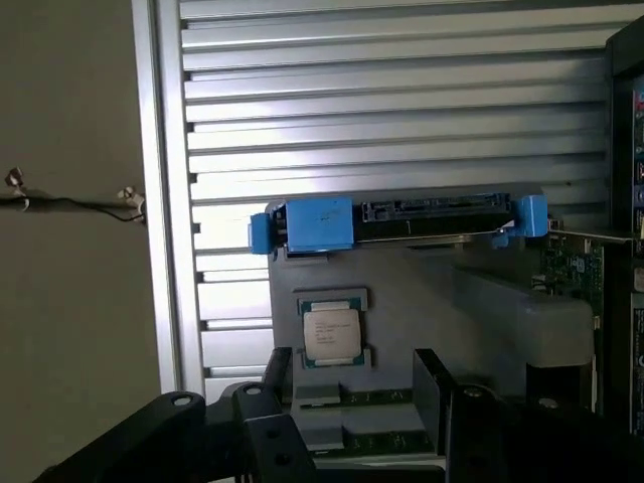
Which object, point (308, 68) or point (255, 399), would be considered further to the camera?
point (308, 68)

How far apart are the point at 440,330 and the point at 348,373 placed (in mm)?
79

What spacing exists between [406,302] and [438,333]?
35 millimetres

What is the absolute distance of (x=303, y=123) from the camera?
309 mm

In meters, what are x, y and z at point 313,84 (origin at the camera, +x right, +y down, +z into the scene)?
(-0.006, -0.125, 0.306)

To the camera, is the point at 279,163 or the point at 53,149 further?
the point at 53,149

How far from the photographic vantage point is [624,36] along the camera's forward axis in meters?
0.271

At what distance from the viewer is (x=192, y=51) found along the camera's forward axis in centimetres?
30.5

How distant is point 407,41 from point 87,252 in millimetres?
1147

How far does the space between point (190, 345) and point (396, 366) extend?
0.165m

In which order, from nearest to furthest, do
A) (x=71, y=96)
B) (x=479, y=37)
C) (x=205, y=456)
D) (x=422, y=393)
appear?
(x=205, y=456), (x=422, y=393), (x=479, y=37), (x=71, y=96)

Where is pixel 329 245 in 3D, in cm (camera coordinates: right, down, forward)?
(0.3, 0.0, 15.2)

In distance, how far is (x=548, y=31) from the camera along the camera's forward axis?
300mm

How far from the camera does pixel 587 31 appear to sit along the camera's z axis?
0.299 meters

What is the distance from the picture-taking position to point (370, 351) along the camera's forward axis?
310 mm

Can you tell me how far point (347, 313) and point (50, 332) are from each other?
48.28 inches

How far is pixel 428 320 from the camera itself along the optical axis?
30.8cm

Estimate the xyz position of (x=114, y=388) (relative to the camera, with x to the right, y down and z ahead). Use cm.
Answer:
(-62.0, 42.8, 117.5)

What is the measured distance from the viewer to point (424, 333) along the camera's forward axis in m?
0.309

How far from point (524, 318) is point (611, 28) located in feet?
0.867

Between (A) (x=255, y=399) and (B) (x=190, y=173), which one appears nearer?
(A) (x=255, y=399)

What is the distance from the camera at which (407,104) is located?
12.05 inches

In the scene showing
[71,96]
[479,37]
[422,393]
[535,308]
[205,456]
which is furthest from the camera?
[71,96]
